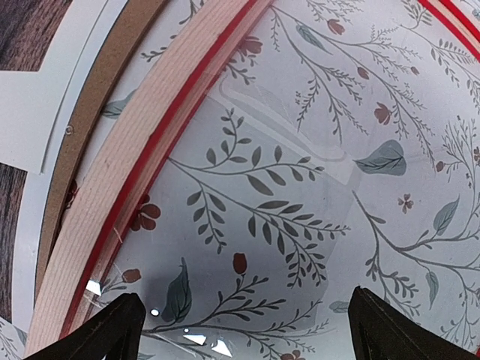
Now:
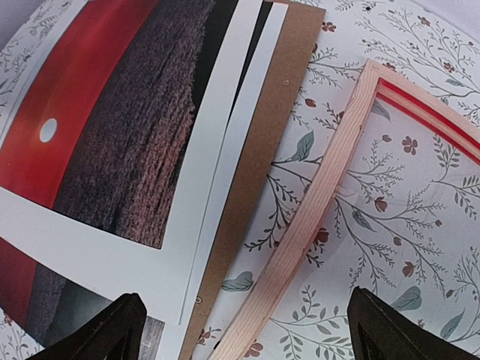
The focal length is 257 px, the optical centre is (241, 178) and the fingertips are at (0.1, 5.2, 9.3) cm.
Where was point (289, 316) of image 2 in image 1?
[202, 156]
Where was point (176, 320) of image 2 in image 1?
[39, 164]
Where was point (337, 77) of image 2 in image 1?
out of view
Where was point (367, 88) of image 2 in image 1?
out of view
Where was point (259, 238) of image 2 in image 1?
[163, 46]
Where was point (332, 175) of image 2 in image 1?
out of view
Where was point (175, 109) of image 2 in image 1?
out of view
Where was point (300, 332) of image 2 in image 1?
[219, 186]
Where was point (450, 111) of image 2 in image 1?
out of view
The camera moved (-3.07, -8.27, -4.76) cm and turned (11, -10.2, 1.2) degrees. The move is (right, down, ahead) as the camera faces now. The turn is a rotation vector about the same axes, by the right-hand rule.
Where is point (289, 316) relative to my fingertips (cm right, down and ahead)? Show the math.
In image 1: (202, 156)
Lens distortion: too large to triangulate
Depth ≈ 15.6 cm
Right of the camera ≈ 3.3 cm
Down from the camera ≈ 9.4 cm
From the fingertips = (right, down, depth) − fingertips = (3.3, 9.4, 15.6) − (0.1, 5.2, 9.3) = (3.2, 4.2, 6.3) cm
Between the fingers? no
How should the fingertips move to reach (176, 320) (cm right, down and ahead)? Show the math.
In image 1: (39, 164)
Lens distortion: too large to triangulate
Depth ≈ 15.5 cm
Right of the camera ≈ -4.5 cm
Down from the camera ≈ 9.8 cm
From the fingertips = (right, down, depth) − fingertips = (-4.5, 9.8, 15.5) − (0.1, 5.2, 9.3) = (-4.6, 4.6, 6.2) cm
Between the fingers? no
